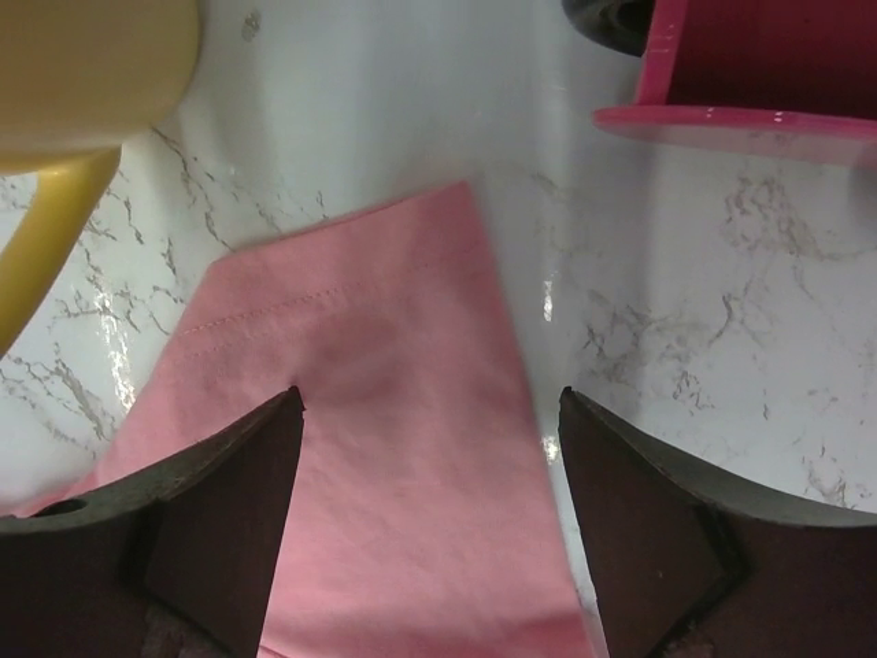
Operator: Measured only along the gripper's pointing direction, how far away from the fingertips is the yellow mug located at (x=92, y=69)? Measure in cm.
Robot: That'd be 1.8 centimetres.
Operator: Euclidean distance, fingertips → the pink cloth located at (x=421, y=551)? Measure in cm.
Robot: About 5.4 centimetres from the pink cloth located at (x=421, y=551).
